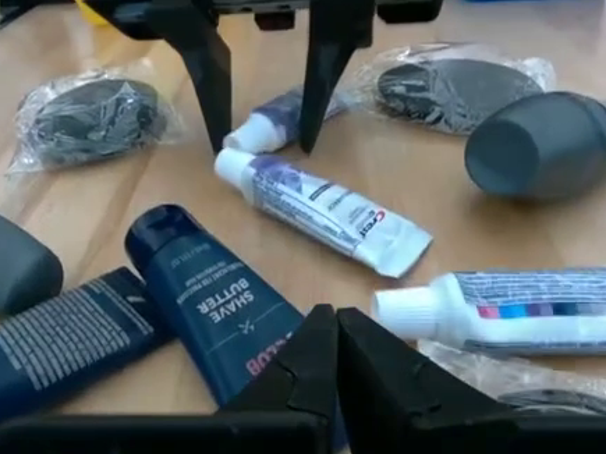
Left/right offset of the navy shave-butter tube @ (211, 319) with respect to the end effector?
left by 3cm

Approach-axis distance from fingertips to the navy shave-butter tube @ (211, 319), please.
3cm

